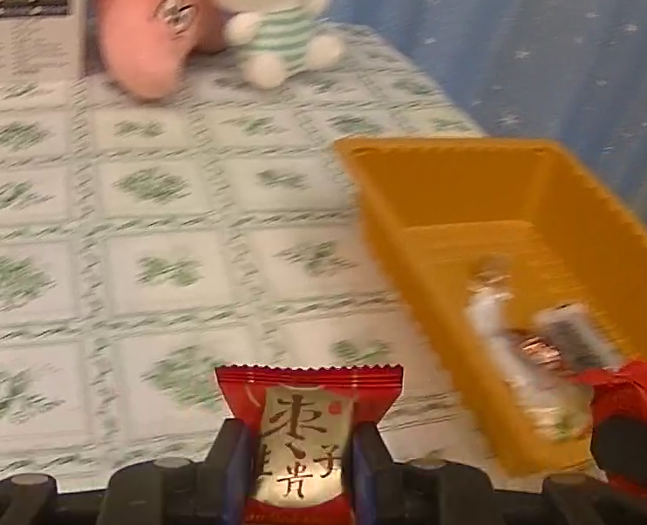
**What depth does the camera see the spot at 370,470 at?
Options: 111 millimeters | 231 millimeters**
111 millimeters

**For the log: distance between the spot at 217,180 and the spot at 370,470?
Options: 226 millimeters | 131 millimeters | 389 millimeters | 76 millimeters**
389 millimeters

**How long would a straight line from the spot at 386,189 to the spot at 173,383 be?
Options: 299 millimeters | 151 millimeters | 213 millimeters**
213 millimeters

